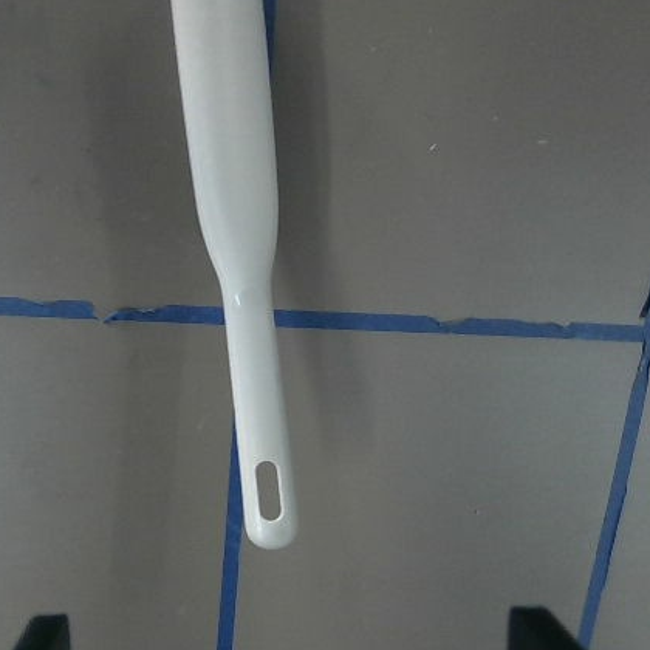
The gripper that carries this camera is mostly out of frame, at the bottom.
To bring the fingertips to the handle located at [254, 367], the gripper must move 3mm left, 40mm up and 177mm forward.
